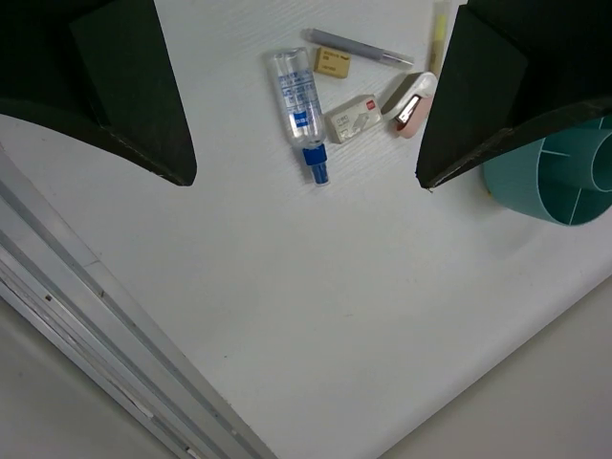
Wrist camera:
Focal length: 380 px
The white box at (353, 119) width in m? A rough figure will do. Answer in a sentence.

The real-world width of the white box at (353, 119) is close to 0.03m.

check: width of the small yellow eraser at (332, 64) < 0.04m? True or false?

true

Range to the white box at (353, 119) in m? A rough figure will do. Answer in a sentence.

The image puts the white box at (353, 119) at a depth of 0.38m.

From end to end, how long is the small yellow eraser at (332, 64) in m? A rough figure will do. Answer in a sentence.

The true length of the small yellow eraser at (332, 64), not its pixel size, is 0.03m.

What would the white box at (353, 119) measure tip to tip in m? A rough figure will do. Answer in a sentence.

The estimated length of the white box at (353, 119) is 0.06m.

